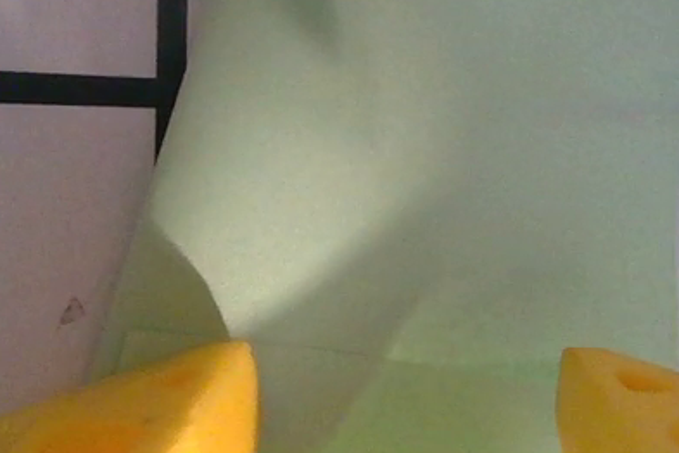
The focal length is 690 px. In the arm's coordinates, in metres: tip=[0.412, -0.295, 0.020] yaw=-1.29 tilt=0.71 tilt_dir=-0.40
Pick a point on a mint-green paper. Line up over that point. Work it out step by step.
Mint-green paper: pixel (417, 182)
Spot straight below the gripper: (367, 360)
Offset right in the picture ≈ 0.009 m
Offset up in the picture ≈ 0.027 m
Picture right, in the arm's axes = (cos(yaw), sin(yaw)) = (cos(-1.29), sin(-1.29)) = (0.277, -0.961)
Picture up, in the arm's axes = (-sin(yaw), cos(yaw)) = (0.961, 0.277)
Move = offset right * picture right + offset up * picture up = 0.009 * (0.277, -0.961) + 0.027 * (0.961, 0.277) = (0.028, -0.001) m
Target = tip + move = (0.412, -0.295) + (0.028, -0.001) = (0.440, -0.296) m
Distance to move = sqrt(0.028^2 + (-0.001)^2) = 0.028 m
Lined up already (within 0.02 m)? 0.028 >= 0.02, so no
